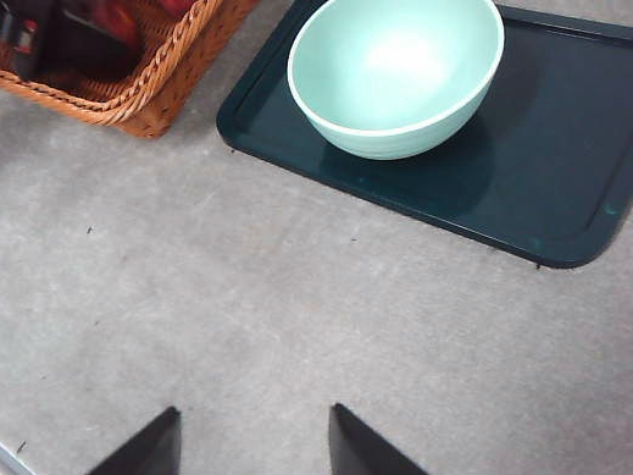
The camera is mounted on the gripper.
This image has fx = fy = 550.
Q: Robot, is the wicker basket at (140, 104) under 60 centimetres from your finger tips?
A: yes
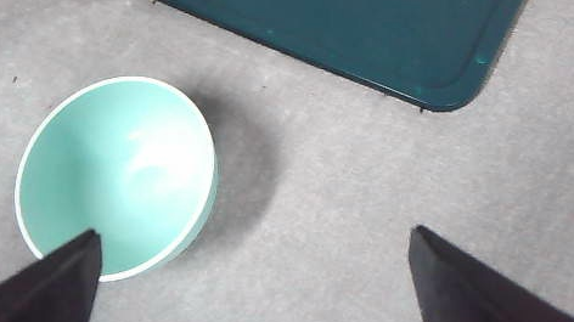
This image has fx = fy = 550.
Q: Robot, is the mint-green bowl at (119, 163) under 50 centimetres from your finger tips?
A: yes
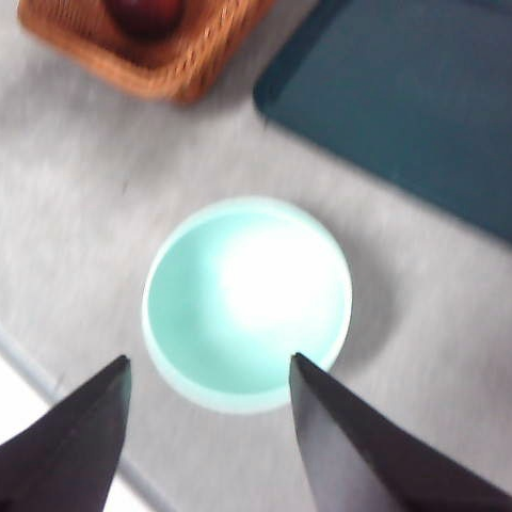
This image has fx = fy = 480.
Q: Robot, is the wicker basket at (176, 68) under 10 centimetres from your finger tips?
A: no
